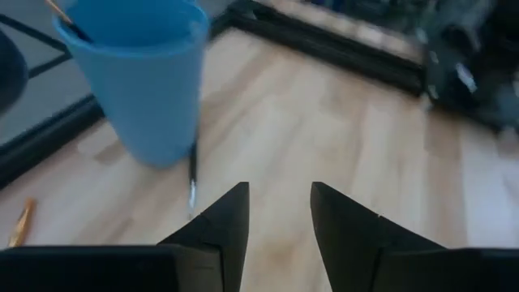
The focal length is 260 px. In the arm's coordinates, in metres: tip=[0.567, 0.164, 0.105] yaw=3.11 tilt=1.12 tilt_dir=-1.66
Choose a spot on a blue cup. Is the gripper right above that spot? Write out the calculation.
Blue cup: at (141, 61)
Spot straight below the gripper: (257, 279)
Offset right in the picture ≈ -0.076 m
Offset up in the picture ≈ 0.066 m
Picture right, in the arm's axes = (cos(yaw), sin(yaw)) = (cos(3.11), sin(3.11)) = (-1.000, 0.032)
Picture up, in the arm's axes = (-sin(yaw), cos(yaw)) = (-0.032, -1.000)
Move = offset right · picture right + offset up · picture up = -0.076 · (-1.000, 0.032) + 0.066 · (-0.032, -1.000) = (0.074, -0.068) m
Target = tip + move = (0.567, 0.164) + (0.074, -0.068) = (0.641, 0.096) m
Distance to move = √(0.074² + (-0.068)²) = 0.100 m
Lined up (within 0.02 m)? 0.100 ≥ 0.02, so no
